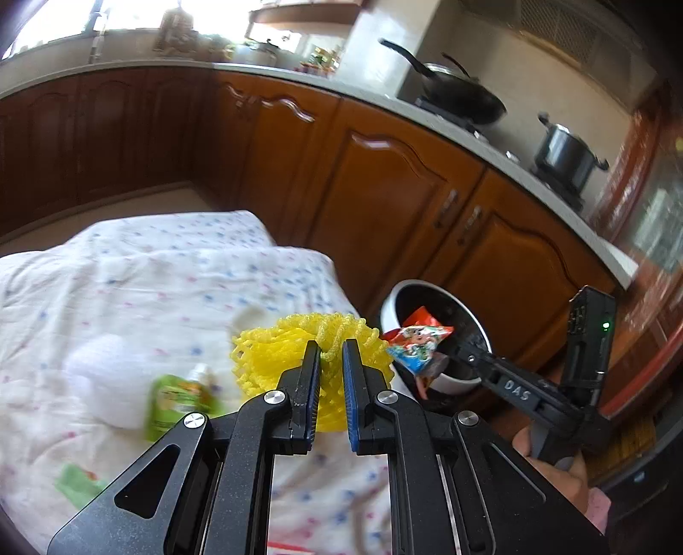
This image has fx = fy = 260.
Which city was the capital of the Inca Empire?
Cusco
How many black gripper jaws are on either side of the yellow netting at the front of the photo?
Two
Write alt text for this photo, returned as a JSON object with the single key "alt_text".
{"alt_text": "A gripper holds yellow foam netting over a spotted cloth in a kitchen with brown wooden cabinets."}
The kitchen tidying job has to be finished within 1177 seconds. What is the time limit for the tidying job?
1177 seconds
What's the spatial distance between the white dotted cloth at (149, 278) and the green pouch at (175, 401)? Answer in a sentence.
The distance of the white dotted cloth at (149, 278) from the green pouch at (175, 401) is about 175 mm.
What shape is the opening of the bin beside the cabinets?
Round
